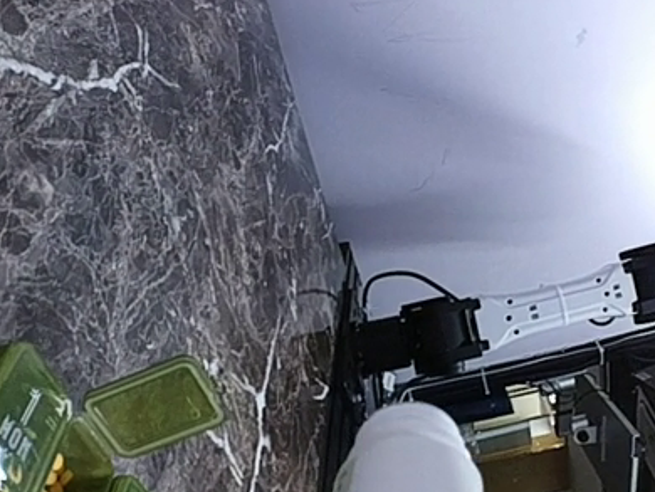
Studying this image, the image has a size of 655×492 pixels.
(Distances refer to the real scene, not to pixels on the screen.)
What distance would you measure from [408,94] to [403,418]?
2.277ft

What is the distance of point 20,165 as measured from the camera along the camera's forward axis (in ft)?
0.613

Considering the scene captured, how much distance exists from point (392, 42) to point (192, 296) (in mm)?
536

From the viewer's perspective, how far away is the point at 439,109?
0.760 m

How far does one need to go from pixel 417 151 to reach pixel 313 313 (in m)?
0.337

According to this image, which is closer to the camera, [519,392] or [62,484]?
[62,484]

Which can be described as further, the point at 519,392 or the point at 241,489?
the point at 519,392

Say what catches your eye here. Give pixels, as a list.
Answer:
- yellow pills (52, 489)

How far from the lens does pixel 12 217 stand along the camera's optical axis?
17.8 centimetres

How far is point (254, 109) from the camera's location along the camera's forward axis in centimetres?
50.8

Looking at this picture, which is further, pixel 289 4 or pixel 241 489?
pixel 289 4

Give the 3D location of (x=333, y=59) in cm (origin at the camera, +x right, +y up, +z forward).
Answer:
(0.5, 24.9, 74.5)

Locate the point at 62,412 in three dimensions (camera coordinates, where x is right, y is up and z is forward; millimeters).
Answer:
(-76, -47, 148)

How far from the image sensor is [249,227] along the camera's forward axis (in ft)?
1.410

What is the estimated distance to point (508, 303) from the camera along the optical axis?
61.5cm

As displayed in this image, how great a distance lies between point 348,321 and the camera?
0.676 metres

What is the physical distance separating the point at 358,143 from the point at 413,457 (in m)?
0.718

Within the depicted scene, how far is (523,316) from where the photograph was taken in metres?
0.610
